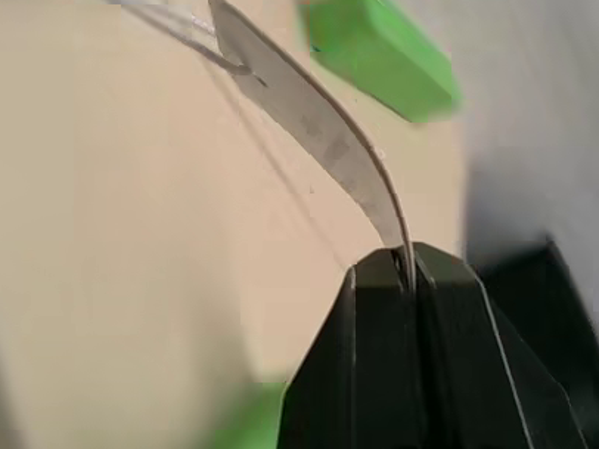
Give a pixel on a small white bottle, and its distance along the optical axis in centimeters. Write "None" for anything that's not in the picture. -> None
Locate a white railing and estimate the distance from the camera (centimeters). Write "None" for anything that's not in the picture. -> None
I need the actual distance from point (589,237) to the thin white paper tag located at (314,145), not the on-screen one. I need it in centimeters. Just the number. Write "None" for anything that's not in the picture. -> 81.2
